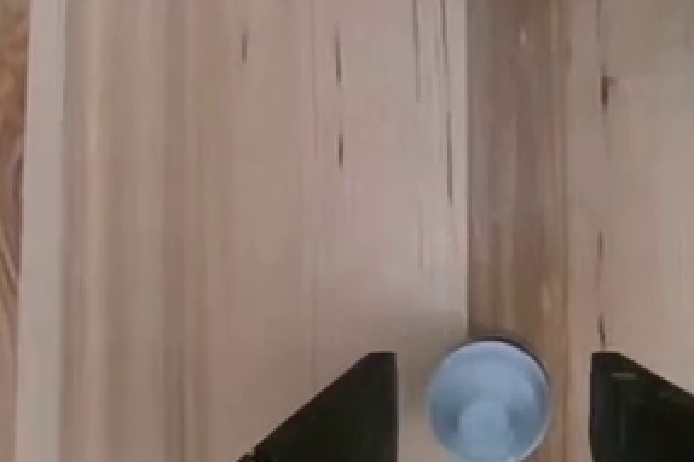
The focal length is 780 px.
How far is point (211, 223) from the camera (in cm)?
14.8
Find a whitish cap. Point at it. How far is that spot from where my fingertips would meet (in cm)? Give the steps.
Where the fingertips would meet: at (504, 380), depth: about 10.9 cm
Whitish cap: at (487, 412), depth: about 10.7 cm
Forward = object depth - fingertip depth = 10.7 - 10.9 = -0.2 cm
Right of the fingertips: about -0.3 cm
Down from the fingertips: about 0.4 cm
Straight-line distance = sqrt(forward^2 + right^2 + down^2) = sqrt((-0.2)^2 + (-0.3)^2 + 0.4^2) = 0.5 cm
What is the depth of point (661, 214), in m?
0.14
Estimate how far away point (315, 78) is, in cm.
14.8
